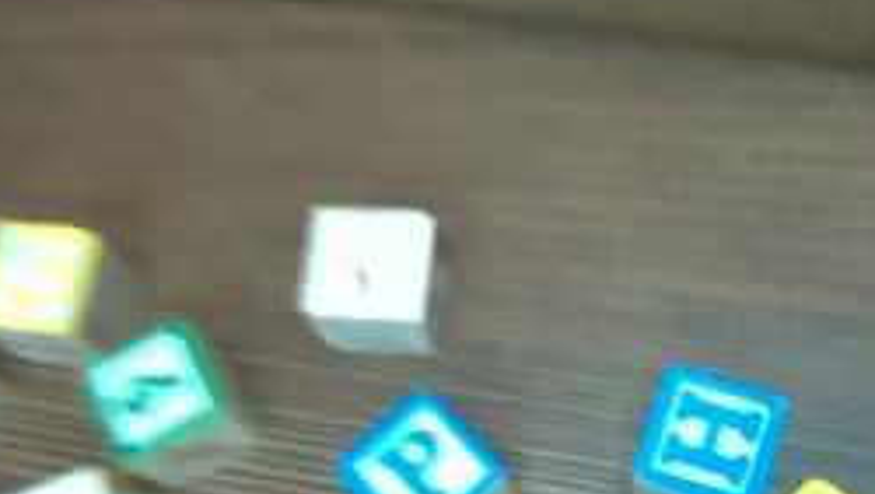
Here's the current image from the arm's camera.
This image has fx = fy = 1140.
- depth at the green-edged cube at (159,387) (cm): 28.5
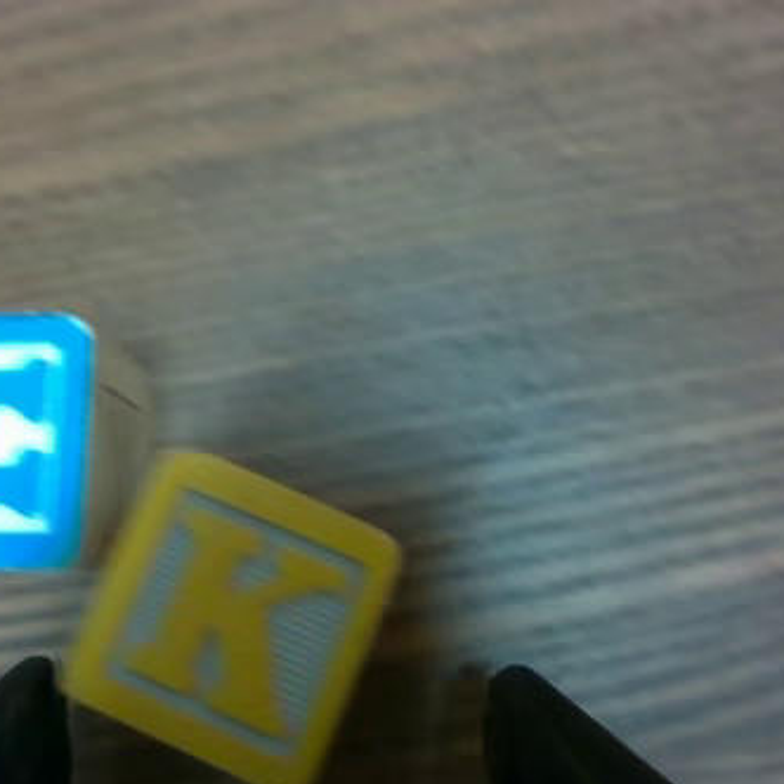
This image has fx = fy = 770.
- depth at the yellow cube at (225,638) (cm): 8.4
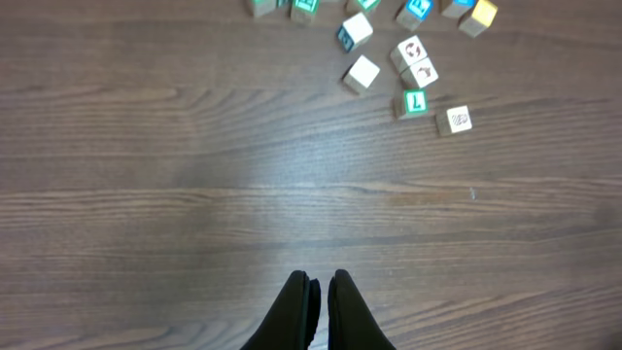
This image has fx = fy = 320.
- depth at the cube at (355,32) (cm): 39.4
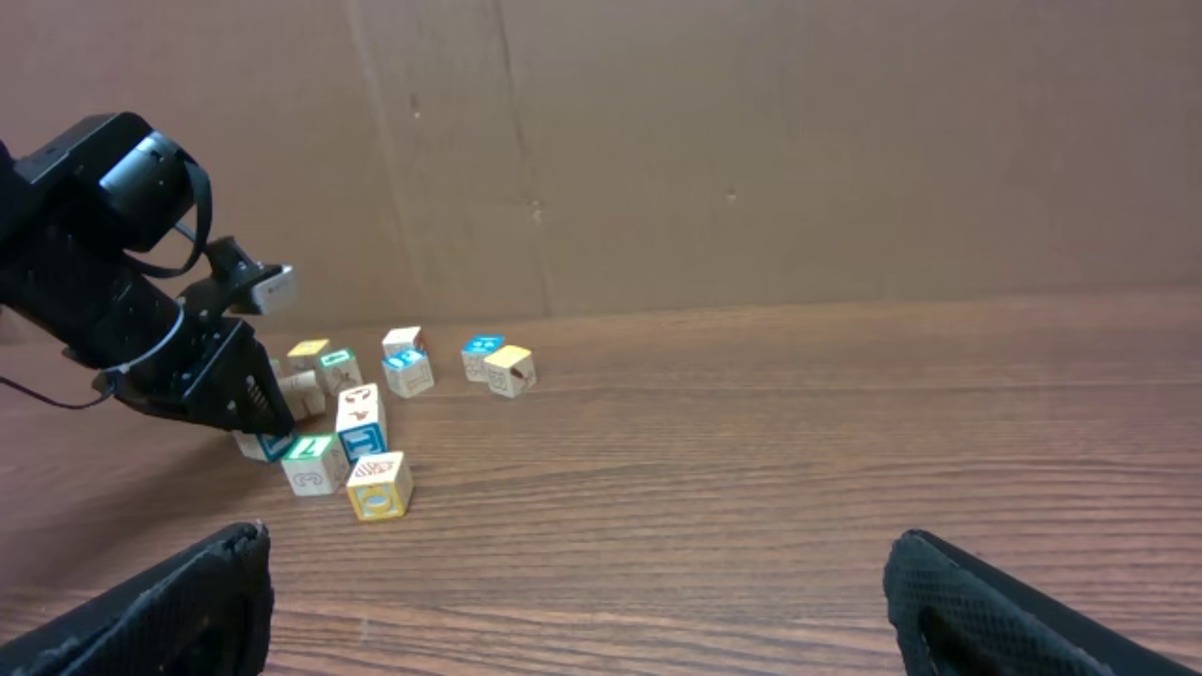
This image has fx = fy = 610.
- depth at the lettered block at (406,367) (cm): 52.3
